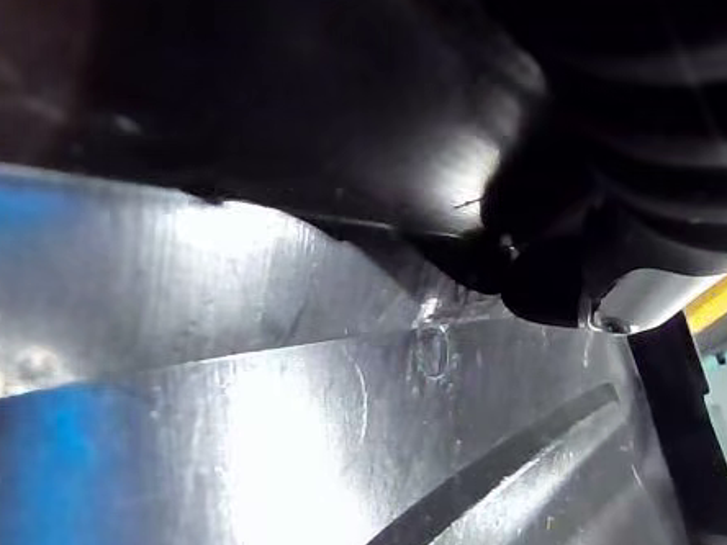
**How far away from the viewer does the surface at x=99, y=99 sit?
A) 0.010 meters
B) 0.039 meters
C) 0.020 meters
D) 0.076 meters**
D

**Which of the surface at x=547, y=71 and the surface at x=248, y=409 is at the greater distance from the camera?
A) the surface at x=248, y=409
B) the surface at x=547, y=71**
A

**How far back from the lens is the surface at x=143, y=524?
A) 0.099 meters
B) 0.070 meters**
B

**depth of the surface at x=110, y=66
A) 0.074 meters
B) 0.140 meters**
A

**Could you check if the surface at x=536, y=411 is closer to the camera than 0.1 meters?
A) Yes
B) No**
B

**Could you work out the distance between the surface at x=536, y=411 and the surface at x=110, y=66?
A) 0.126 meters
B) 0.088 meters**
A

